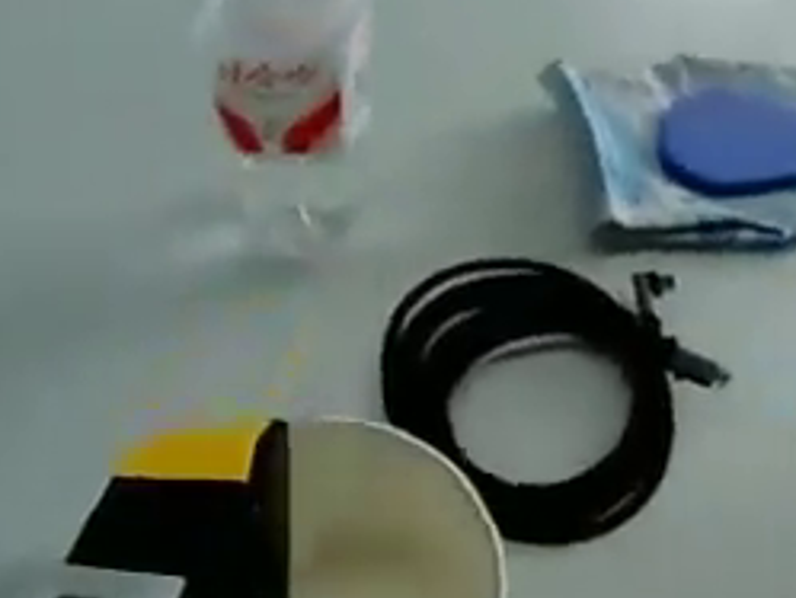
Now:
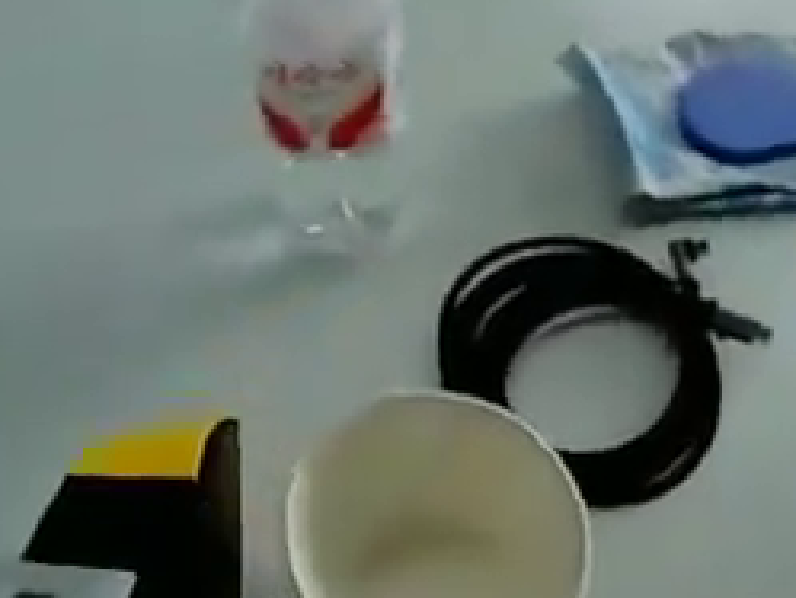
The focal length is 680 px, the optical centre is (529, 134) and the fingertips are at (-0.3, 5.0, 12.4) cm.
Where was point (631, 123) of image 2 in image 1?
[606, 146]
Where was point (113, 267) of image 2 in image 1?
[72, 252]
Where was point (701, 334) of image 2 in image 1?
[658, 372]
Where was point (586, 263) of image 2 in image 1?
[544, 289]
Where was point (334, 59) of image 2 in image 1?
[293, 60]
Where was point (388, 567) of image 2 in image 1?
out of view
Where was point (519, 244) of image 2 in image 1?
[474, 264]
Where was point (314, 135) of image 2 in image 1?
[268, 138]
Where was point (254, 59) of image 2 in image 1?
[214, 55]
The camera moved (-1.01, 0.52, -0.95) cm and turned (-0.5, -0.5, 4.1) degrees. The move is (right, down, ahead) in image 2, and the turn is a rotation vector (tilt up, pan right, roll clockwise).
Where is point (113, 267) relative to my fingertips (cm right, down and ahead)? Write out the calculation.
Same point in image 1: (72, 252)
Lens distortion: too large to triangulate
Depth: about 26.3 cm
Right of the camera: about -18.9 cm
Down from the camera: about 6.0 cm
From the fingertips = (right, down, depth) - fingertips = (-18.9, 6.0, 26.3) - (-0.3, 5.0, 12.4) = (-18.6, 1.0, 13.9) cm
Is that point where the fingertips would close? no
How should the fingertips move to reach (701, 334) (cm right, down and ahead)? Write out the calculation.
Same point in image 1: (658, 372)
Lens distortion: small
Without the rotation = (658, 372) rotated by (0.5, 0.5, -4.1) degrees = (680, 356)
Shift in y = 356 - 334 = 22 px
Pixels from centre = 356 - 134 = 222 px
Depth = (focal length * move down - pixels from centre * move ahead) / shift = (680 * 0.52 - 222 * (-0.95)) / 22 = (353.6 - (-210.9)) / 22 = 564.5 / 22 = 25.7 cm
Right of the camera: about 6.9 cm
Down from the camera: about 7.9 cm
From the fingertips = (right, down, depth) - fingertips = (6.9, 7.9, 25.7) - (-0.3, 5.0, 12.4) = (7.2, 2.9, 13.3) cm
Is that point where the fingertips would close? no
